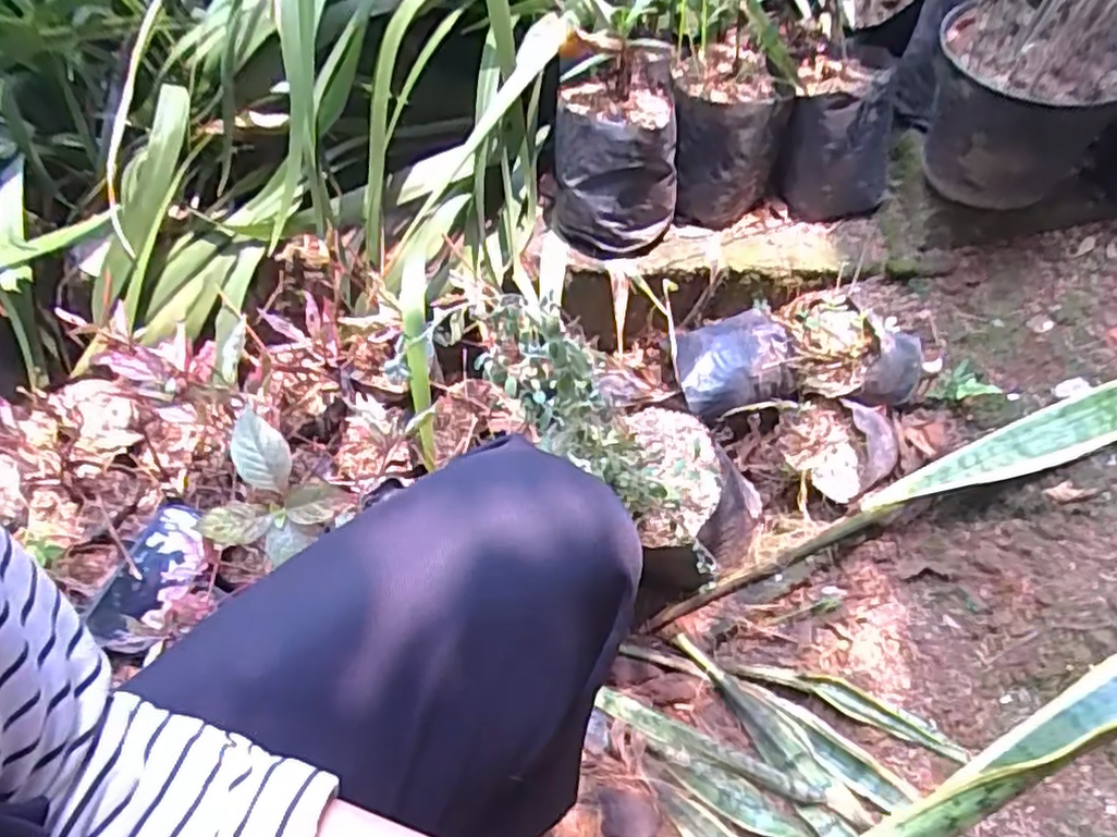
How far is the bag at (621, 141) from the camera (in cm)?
78.1
